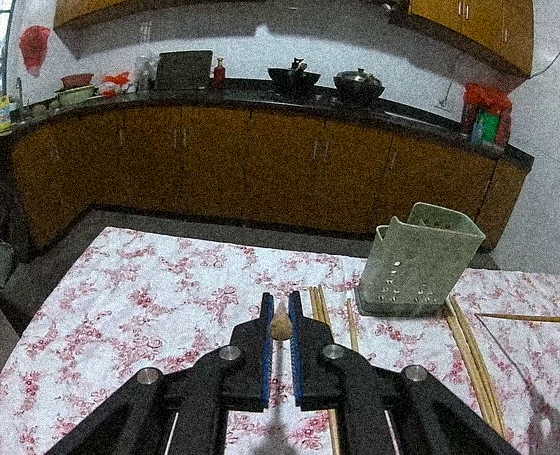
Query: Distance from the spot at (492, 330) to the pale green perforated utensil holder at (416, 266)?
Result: Approx. 217 mm.
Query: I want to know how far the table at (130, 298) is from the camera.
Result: Approx. 299 mm.
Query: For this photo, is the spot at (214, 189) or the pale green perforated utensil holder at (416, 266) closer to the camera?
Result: The pale green perforated utensil holder at (416, 266).
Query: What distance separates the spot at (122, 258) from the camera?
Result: Approx. 358 mm.
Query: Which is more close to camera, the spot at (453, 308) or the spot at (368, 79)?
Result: The spot at (453, 308).
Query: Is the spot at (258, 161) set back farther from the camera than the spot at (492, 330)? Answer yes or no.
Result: Yes.
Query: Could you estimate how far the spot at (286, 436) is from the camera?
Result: Approx. 187 mm.
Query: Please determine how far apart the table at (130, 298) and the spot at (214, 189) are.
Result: Approx. 1244 mm.
